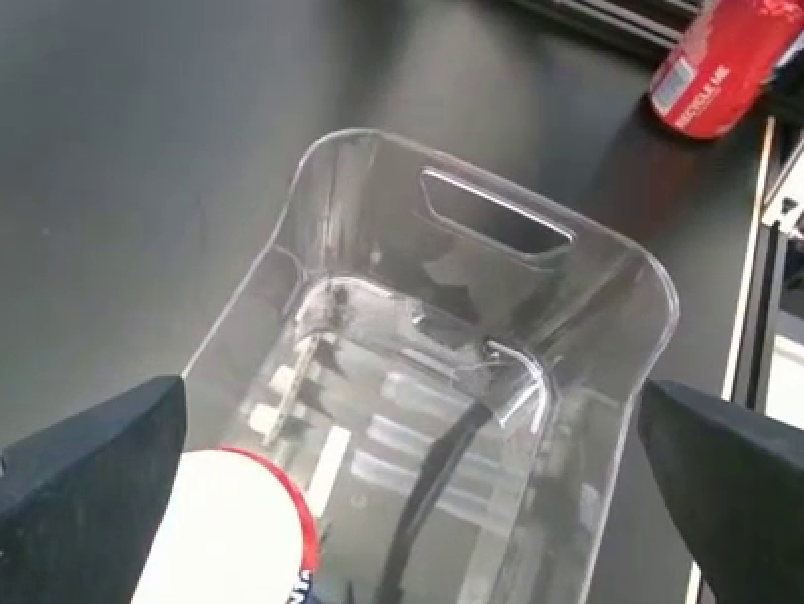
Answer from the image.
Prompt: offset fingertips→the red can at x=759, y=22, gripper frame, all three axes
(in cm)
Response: 23.0 cm right, 8.1 cm up and 31.7 cm forward, relative to the hand.

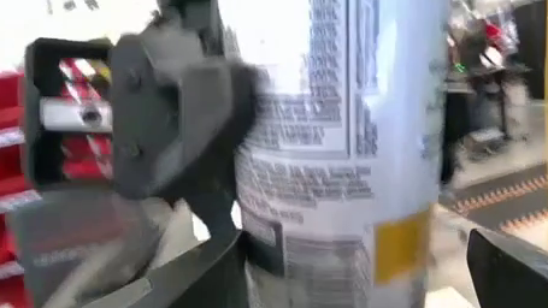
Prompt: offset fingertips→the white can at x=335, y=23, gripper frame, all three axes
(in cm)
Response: 0.7 cm left, 5.8 cm up and 1.0 cm back, relative to the hand.

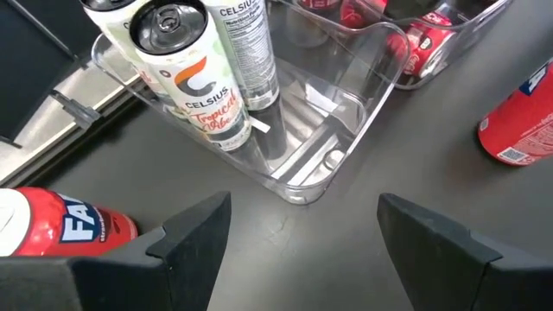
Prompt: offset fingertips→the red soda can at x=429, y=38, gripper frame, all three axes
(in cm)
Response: 13.4 cm right, 7.3 cm up and 19.6 cm forward, relative to the hand.

